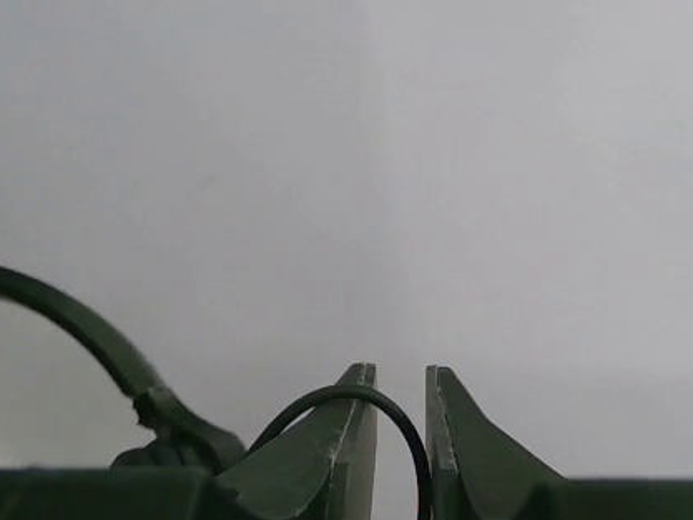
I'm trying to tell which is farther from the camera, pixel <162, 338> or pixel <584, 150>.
Pixel <162, 338> is further away.
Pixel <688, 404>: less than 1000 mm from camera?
yes
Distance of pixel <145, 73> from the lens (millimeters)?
The depth is 591 mm.
